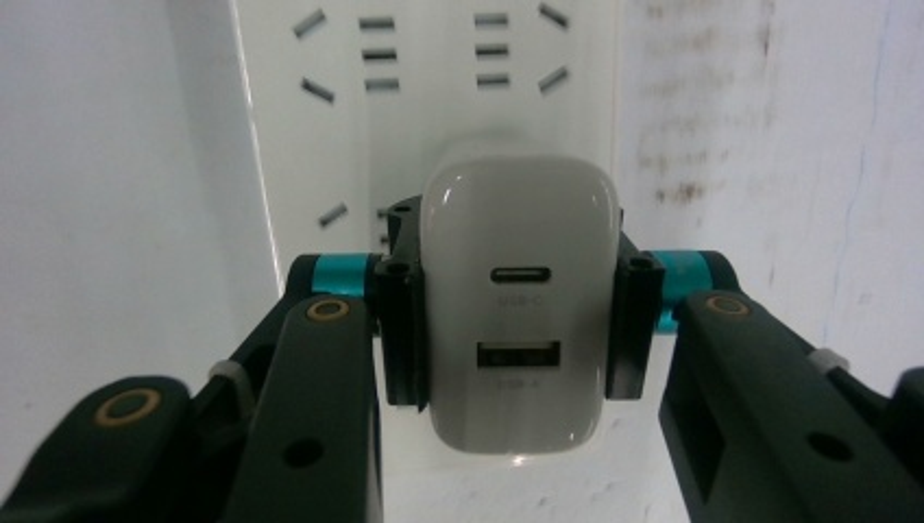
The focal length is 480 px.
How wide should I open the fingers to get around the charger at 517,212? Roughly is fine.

Around 0.03 m, I'd say.

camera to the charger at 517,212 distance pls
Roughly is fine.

Close to 0.08 m.

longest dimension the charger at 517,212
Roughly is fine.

It's about 0.05 m long.

